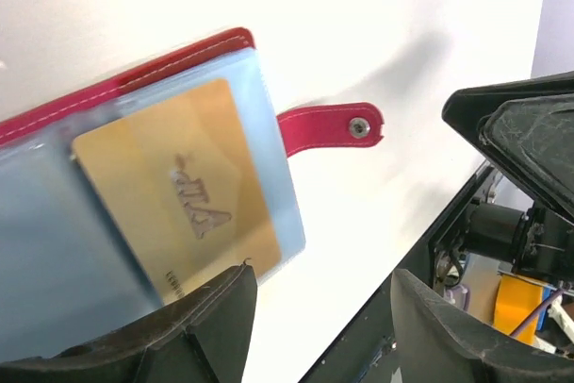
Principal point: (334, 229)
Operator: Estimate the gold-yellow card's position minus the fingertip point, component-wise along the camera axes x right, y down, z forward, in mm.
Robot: (-52, -39, -13)
